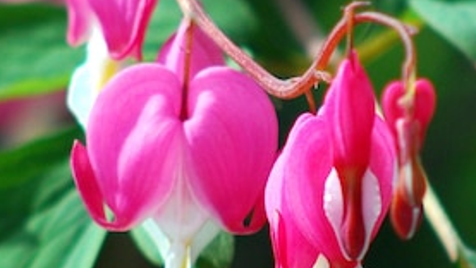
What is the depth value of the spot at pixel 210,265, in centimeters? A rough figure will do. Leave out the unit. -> 26
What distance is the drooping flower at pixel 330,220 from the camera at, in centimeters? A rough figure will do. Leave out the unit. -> 22
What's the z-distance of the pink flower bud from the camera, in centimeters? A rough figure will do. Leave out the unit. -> 23
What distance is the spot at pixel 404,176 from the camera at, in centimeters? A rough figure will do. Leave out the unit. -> 23
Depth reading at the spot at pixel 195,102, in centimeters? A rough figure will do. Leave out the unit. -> 24
